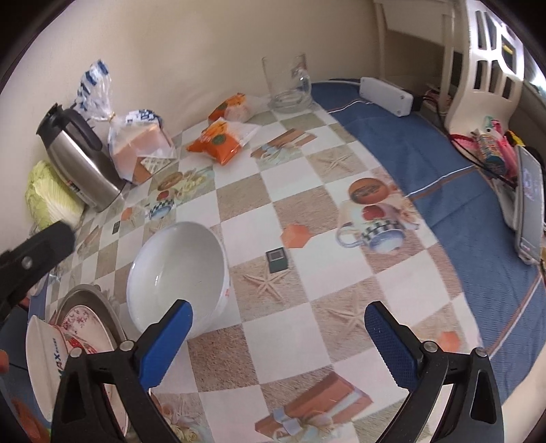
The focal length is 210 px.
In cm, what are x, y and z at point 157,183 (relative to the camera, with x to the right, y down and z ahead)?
(-21.6, -10.3, 32.5)

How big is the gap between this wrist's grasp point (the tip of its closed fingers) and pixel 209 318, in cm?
5.5

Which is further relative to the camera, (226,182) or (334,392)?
(226,182)

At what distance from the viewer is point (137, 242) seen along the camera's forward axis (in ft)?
0.879

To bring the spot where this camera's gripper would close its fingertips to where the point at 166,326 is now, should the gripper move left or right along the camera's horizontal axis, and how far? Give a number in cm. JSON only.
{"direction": "left", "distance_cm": 5.0}

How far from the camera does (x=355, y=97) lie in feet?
1.083

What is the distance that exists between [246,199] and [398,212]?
0.183m

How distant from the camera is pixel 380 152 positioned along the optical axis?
25.0 cm

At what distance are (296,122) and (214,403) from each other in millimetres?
409

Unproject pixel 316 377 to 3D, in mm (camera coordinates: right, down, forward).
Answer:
(34, 117, 148)

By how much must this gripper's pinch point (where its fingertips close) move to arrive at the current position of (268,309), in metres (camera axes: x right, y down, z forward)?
(-0.009, 0.028, 0.058)

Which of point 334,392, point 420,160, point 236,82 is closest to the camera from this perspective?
point 334,392

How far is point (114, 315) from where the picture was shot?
0.478ft

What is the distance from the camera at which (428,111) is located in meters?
0.288

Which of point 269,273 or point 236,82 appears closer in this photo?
point 269,273

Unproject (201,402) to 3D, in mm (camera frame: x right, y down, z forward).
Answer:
(-74, 159, 150)

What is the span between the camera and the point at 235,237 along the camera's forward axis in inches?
9.16

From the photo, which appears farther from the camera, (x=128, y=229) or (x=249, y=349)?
(x=128, y=229)

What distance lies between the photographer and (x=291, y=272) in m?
0.199

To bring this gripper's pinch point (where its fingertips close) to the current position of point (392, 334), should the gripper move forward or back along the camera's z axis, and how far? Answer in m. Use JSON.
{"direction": "back", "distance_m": 0.055}

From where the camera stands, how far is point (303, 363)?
15.6 cm

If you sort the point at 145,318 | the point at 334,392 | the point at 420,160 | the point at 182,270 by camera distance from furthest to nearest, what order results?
the point at 420,160
the point at 182,270
the point at 145,318
the point at 334,392

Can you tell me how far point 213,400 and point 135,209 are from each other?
0.322 m

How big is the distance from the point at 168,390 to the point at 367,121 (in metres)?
0.467

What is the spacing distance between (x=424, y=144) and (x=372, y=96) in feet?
0.516

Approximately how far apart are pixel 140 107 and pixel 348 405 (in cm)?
60.9

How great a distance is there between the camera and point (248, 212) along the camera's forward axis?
24.5 cm
